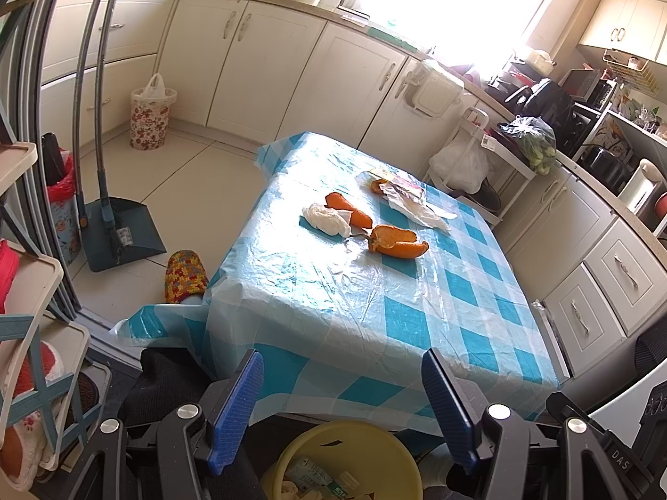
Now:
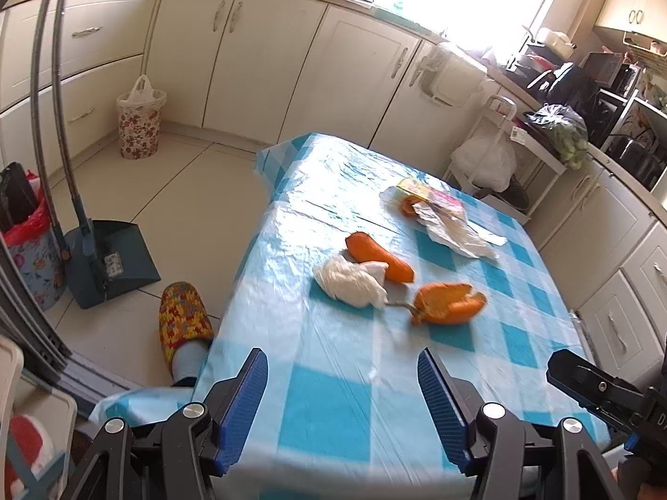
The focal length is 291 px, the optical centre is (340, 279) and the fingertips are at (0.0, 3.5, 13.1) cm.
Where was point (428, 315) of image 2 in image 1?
[380, 245]
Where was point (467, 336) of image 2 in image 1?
[413, 268]
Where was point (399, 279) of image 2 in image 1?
[362, 225]
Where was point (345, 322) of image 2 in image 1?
[322, 242]
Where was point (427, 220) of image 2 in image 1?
[389, 194]
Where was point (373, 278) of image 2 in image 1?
[342, 217]
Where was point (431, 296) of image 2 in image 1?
[382, 231]
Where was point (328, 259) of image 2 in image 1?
[312, 204]
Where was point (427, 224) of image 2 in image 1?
[388, 197]
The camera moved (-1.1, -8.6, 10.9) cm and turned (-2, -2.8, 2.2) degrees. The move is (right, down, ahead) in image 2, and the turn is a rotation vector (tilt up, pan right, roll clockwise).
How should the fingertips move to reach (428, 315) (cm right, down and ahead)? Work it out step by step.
Match in image 1: (380, 245)
Lens distortion: small
With the camera's turn undone = (380, 245) rotated by (2, 2.8, -2.2) degrees = (393, 233)
Shift in y = 233 - 315 = -82 px
Pixels from centre = 233 - 279 = -46 px
Depth = (focal length * move down - pixels from centre * move ahead) / shift = (291 * (-8.6) - (-46) * 10.9) / (-82) = (-2502.6 - (-501.4)) / (-82) = -2001.2 / (-82) = 24.4 cm
Right of the camera ≈ 7.7 cm
Down from the camera ≈ 3.1 cm
From the fingertips = (right, down, depth) - fingertips = (7.7, 3.1, 24.4) - (0.0, 3.5, 13.1) = (7.7, -0.4, 11.3) cm
If I closed now, would that point be between the fingertips? no
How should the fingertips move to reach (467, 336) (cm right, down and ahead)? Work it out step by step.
Match in image 1: (413, 268)
Lens distortion: small
With the camera's turn undone = (413, 268) rotated by (2, 2.8, -2.2) degrees = (428, 254)
Shift in y = 254 - 336 = -82 px
Pixels from centre = 254 - 279 = -25 px
Depth = (focal length * move down - pixels from centre * move ahead) / shift = (291 * (-8.6) - (-25) * 10.9) / (-82) = (-2502.6 - (-272.5)) / (-82) = -2230.1 / (-82) = 27.2 cm
Right of the camera ≈ 13.0 cm
Down from the camera ≈ 5.8 cm
From the fingertips = (right, down, depth) - fingertips = (13.0, 5.8, 27.2) - (0.0, 3.5, 13.1) = (13.0, 2.3, 14.1) cm
If I closed now, would that point be between the fingertips? no
